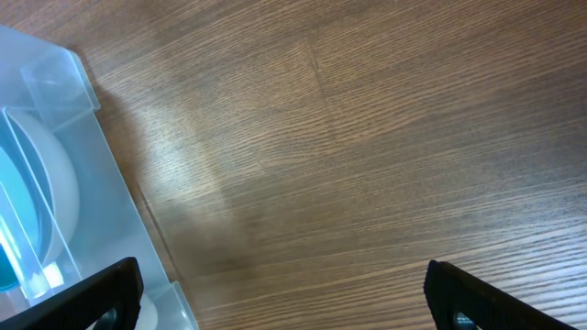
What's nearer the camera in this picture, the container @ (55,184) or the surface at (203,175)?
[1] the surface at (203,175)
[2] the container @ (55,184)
2

